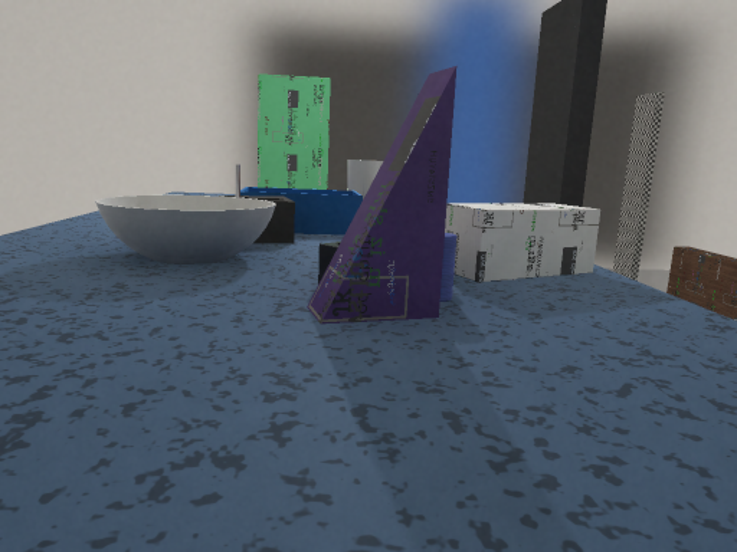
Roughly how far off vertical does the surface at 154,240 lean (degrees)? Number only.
38
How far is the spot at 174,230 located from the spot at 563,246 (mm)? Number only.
360
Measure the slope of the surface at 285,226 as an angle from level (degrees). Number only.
90
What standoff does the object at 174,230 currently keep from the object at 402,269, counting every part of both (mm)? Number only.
141
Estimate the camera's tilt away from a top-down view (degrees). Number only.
78
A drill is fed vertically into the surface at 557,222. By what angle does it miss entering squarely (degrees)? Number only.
90
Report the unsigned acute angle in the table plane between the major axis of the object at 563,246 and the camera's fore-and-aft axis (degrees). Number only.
61
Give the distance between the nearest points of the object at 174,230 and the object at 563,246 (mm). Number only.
162
